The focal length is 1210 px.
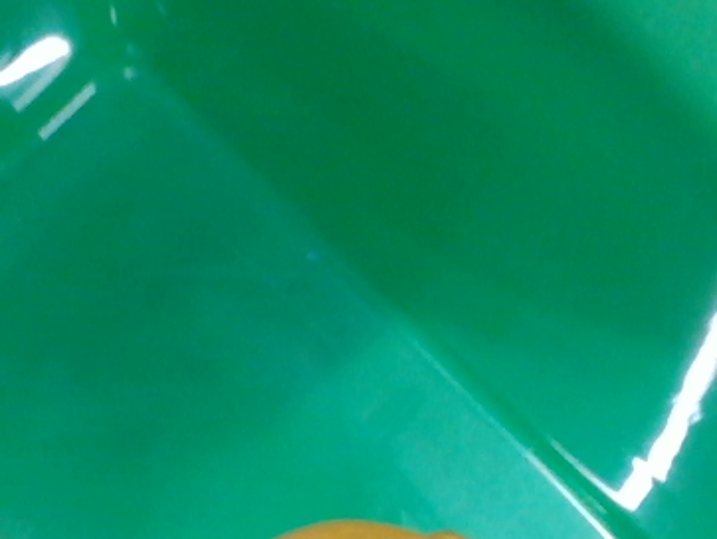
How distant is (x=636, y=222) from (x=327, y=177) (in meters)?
0.08

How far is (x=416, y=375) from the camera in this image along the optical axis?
25.0cm

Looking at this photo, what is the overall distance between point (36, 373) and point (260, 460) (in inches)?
1.86

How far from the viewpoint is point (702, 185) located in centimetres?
13.4

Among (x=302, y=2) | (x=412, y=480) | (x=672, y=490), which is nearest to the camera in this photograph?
(x=302, y=2)

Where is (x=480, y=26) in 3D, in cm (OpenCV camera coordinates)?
(1.4, -2.8, 14.3)

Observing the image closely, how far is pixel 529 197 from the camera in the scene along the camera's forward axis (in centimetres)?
16.8

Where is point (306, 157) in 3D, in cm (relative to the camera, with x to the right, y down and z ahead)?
(-1.0, -2.0, 22.2)

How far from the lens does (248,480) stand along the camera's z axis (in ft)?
0.79

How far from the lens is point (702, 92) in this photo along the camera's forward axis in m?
0.12

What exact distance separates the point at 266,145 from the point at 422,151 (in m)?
0.06

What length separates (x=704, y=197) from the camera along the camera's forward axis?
135 mm

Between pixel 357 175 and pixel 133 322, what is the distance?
0.06 metres

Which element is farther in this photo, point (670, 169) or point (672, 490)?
point (672, 490)

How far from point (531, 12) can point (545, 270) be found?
59 millimetres

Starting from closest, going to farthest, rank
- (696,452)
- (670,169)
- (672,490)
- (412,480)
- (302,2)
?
(670,169), (302,2), (696,452), (672,490), (412,480)

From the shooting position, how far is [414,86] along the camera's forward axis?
0.17 meters

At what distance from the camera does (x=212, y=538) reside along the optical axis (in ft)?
0.79

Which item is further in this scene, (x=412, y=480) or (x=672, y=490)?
(x=412, y=480)

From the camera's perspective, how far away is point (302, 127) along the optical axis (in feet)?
0.70

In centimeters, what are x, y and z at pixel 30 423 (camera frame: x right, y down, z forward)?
(-6.4, 3.0, 23.4)

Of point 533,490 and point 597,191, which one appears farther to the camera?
point 533,490
